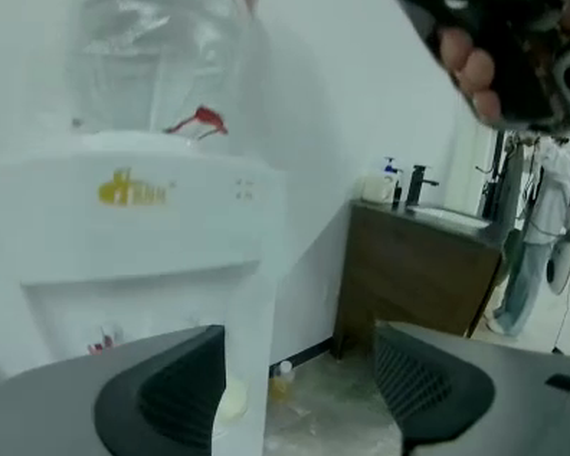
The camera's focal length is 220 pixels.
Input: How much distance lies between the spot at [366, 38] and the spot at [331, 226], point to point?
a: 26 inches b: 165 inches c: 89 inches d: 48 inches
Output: a
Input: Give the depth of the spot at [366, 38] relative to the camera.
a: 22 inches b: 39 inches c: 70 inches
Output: a
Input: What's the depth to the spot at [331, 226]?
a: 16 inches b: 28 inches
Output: b
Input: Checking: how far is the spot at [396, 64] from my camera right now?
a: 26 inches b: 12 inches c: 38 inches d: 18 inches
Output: a
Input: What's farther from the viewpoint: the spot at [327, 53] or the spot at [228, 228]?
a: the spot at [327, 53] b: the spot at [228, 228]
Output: a
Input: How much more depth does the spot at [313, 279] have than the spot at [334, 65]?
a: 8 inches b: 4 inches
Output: a
